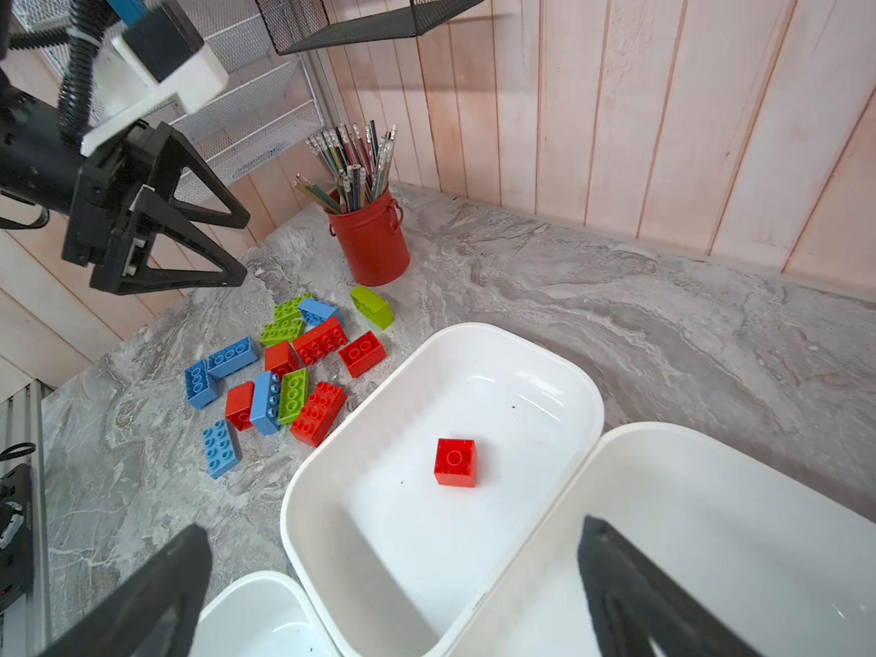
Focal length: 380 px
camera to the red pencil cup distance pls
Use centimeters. 49.9 cm.
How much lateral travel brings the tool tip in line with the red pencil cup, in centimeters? 2.4 cm left.
